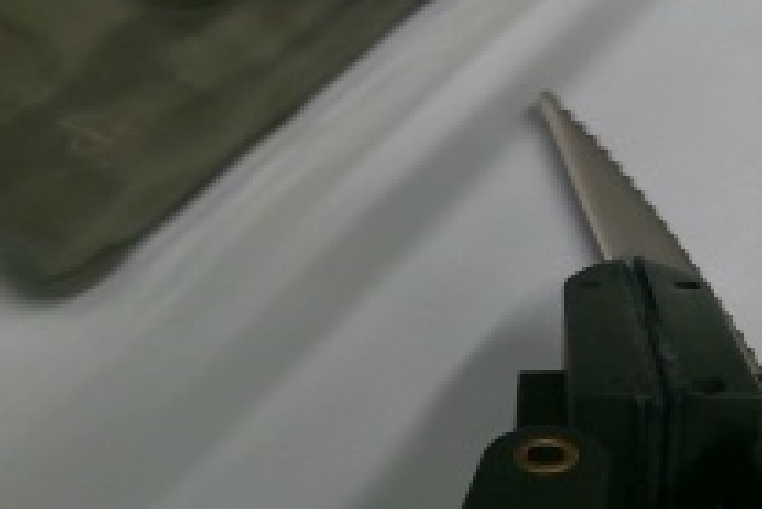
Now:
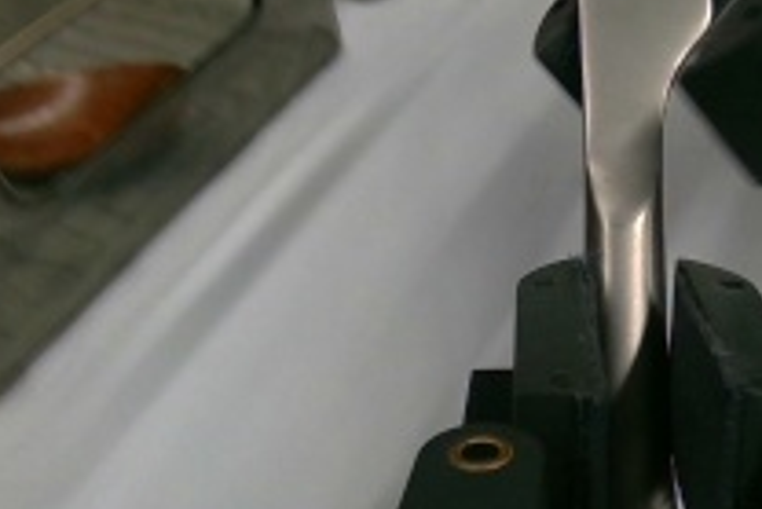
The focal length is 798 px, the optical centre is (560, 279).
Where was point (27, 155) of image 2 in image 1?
out of view
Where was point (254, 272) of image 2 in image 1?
[476, 164]
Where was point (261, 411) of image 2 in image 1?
[475, 402]
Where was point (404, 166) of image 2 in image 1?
[705, 43]
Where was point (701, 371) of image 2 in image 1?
on the gripper
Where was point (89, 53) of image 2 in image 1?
out of view
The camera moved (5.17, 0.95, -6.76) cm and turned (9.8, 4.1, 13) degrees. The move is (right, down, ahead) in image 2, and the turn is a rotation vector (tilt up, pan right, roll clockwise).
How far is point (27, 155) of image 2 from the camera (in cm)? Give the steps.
Same point in image 1: out of view, so can't triangulate
Depth by eye ≈ 16.1 cm
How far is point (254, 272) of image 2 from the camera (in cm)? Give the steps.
Same point in image 1: (476, 164)
Lens distortion: small
Without the rotation = (476, 164) rotated by (-9.8, -4.1, -13) degrees = (411, 328)
Disparity in x = 411 − 254 = 157 px
Pixels from centre = 411 − 560 = -149 px
Depth = (focal length × move right − pixels from centre × move ahead) ÷ disparity = (798 × 5.17 − (-149) × (-6.76)) ÷ 157 = (4125.66 − 1007.24) ÷ 157 = 3118.42 ÷ 157 = 19.9 cm
